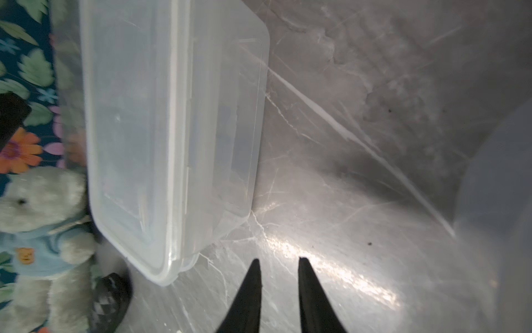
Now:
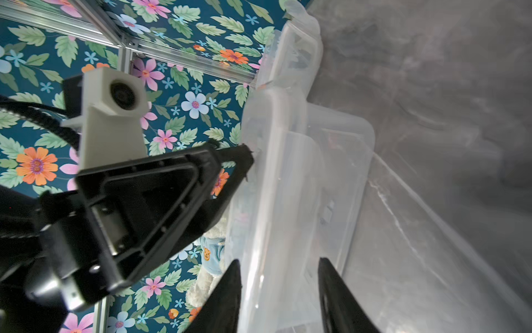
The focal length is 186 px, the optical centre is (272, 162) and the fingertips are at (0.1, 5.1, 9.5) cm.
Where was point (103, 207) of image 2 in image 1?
out of view
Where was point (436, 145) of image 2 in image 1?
[301, 45]
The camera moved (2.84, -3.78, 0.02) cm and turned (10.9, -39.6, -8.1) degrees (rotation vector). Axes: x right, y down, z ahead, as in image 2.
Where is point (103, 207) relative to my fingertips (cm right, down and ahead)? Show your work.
Match in image 1: out of view, so can't triangulate
Estimated depth: about 9.9 cm
Right of the camera: about -9.0 cm
Down from the camera: about 2.2 cm
Offset = (right, down, depth) - fingertips = (-9.0, 2.2, 9.9) - (0.1, 5.1, 9.5) = (-9.1, -2.9, 0.4) cm
Between the fingers? no
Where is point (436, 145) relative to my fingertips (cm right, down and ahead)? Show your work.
Match in image 1: (301, 45)
Lens distortion: small, but non-square pixels can throw off triangulation
Estimated depth: about 9.8 cm
Right of the camera = (x - centre x) * depth / focal length = (436 - 272) * 9.8 / 186 = 8.6 cm
Down from the camera = (y - centre y) * depth / focal length = (145 - 162) * 9.8 / 186 = -0.9 cm
Offset = (right, down, depth) - fingertips = (8.6, -0.9, 9.8) - (0.1, 5.1, 9.5) = (8.5, -6.0, 0.3) cm
Between the fingers? no
